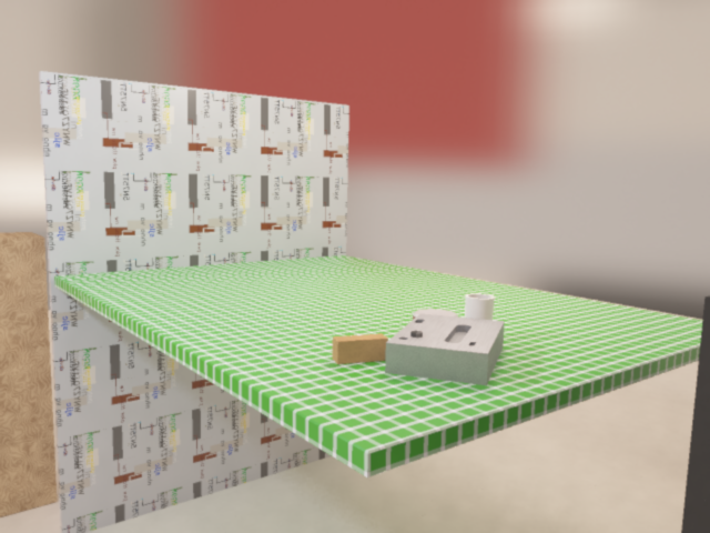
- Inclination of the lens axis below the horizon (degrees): 8
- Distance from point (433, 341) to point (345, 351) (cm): 13.5
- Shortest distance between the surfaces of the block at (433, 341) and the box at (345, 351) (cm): 1.4
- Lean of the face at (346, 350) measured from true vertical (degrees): 0
